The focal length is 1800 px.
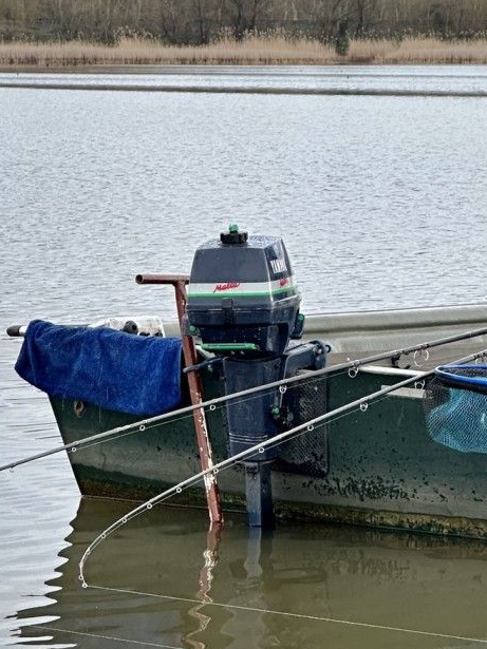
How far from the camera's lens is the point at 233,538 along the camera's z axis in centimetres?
592

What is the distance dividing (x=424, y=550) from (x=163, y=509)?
1.10m

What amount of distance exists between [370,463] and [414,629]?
1001 mm

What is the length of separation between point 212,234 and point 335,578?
10.8 metres

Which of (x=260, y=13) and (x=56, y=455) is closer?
(x=56, y=455)

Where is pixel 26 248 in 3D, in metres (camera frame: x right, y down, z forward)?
(-1.70, -0.59, 14.35)

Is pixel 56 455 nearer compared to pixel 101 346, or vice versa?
pixel 101 346

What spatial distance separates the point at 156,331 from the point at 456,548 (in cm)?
157

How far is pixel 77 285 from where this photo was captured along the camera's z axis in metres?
12.2

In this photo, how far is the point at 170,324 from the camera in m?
6.76

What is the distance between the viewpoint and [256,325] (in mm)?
5642

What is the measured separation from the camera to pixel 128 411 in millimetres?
6073

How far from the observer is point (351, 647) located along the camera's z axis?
471 centimetres

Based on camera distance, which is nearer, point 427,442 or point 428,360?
point 427,442

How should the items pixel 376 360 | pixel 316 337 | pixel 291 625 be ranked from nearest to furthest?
pixel 291 625, pixel 376 360, pixel 316 337

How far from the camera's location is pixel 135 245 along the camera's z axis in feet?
47.5

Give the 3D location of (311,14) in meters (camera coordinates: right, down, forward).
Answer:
(2.19, -9.93, 59.00)

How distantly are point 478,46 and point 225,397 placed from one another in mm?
46887

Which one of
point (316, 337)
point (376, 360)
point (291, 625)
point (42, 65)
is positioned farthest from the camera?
point (42, 65)

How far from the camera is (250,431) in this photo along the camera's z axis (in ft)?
18.9

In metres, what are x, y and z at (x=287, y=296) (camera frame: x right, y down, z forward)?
(0.14, -0.09, 5.75)

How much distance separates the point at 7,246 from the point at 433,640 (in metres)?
10.1

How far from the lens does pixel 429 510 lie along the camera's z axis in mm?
5731
